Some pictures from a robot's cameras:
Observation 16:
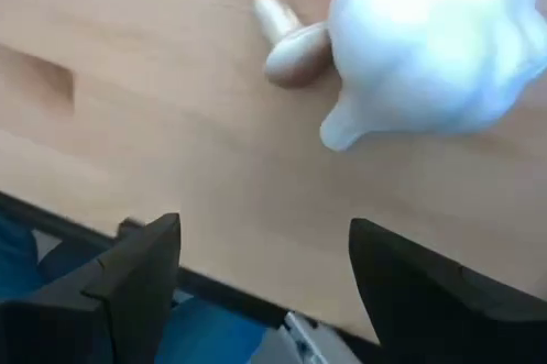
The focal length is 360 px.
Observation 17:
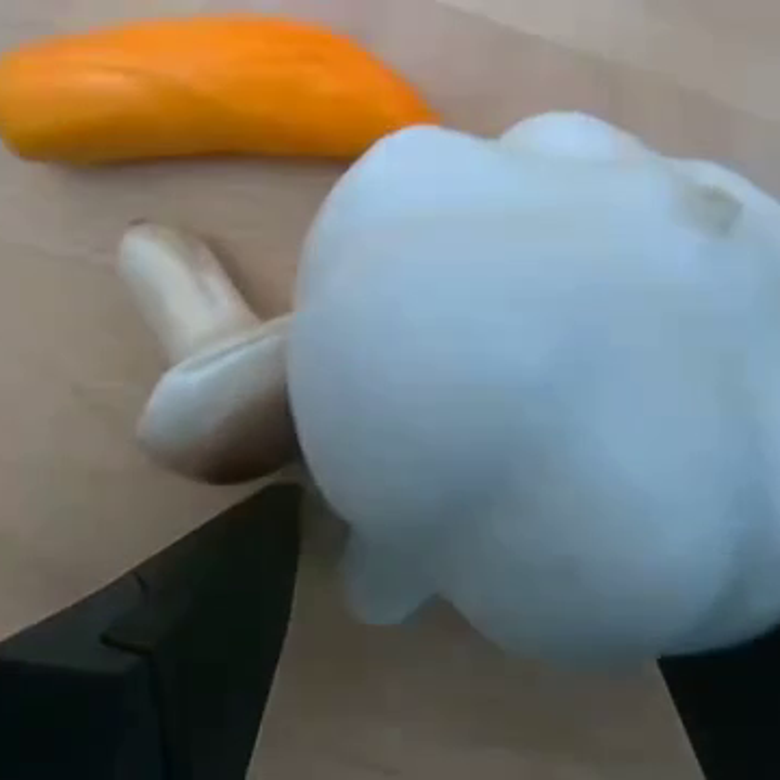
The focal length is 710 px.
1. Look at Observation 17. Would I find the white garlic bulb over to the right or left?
right
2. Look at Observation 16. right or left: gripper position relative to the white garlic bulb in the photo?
left
